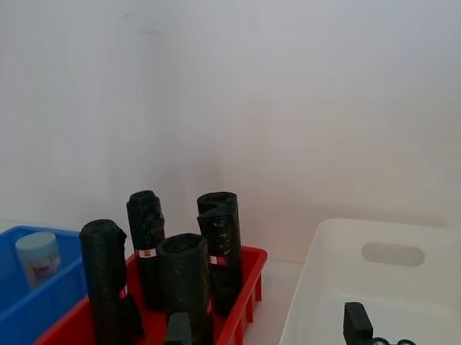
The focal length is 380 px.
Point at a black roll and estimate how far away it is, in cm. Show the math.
Pixel: (117, 316)
Endpoints: (88, 293), (126, 287)
Size in pixels = √((126 - 88)² + (293 - 287)²) = 38 px
True size ≈ 3.8 cm
Depth = focal length · true size / size in pixels = 380 · 3.8 / 38 = 38.0 cm
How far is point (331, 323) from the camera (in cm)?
46.7
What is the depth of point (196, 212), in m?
0.633
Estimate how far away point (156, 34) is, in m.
0.538
